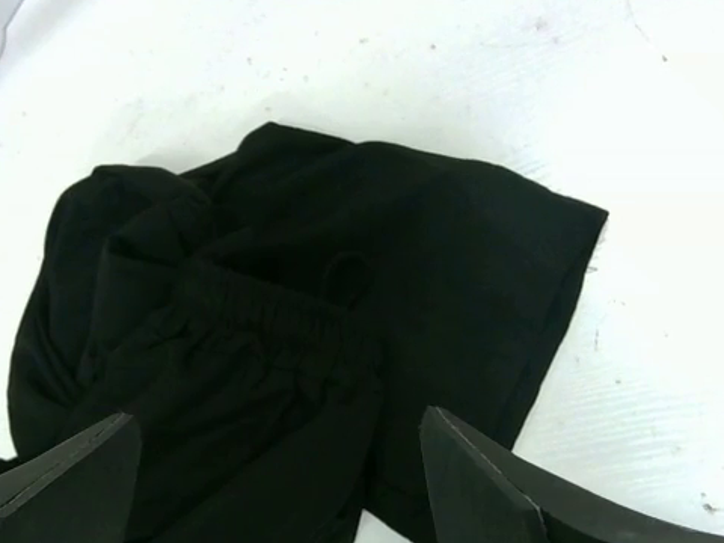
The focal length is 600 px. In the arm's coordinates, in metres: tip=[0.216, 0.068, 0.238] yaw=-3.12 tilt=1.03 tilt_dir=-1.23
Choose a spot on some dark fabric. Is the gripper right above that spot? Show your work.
Dark fabric: at (278, 300)
Going straight down, the gripper lands at: (462, 399)
Gap right in the image ≈ -0.088 m
Gap up in the image ≈ 0.056 m
Image right, in the arm's axes = (cos(yaw), sin(yaw)) = (cos(-3.12), sin(-3.12)) = (-1.000, -0.022)
Image up, in the arm's axes = (-sin(yaw), cos(yaw)) = (0.022, -1.000)
Move = gap right * image right + gap up * image up = -0.088 * (-1.000, -0.022) + 0.056 * (0.022, -1.000) = (0.089, -0.054) m
Target = tip + move = (0.216, 0.068) + (0.089, -0.054) = (0.305, 0.014) m
Length of the move = sqrt(0.089^2 + (-0.054)^2) = 0.104 m
Lined up (within 0.02 m)? 0.104 >= 0.02, so no
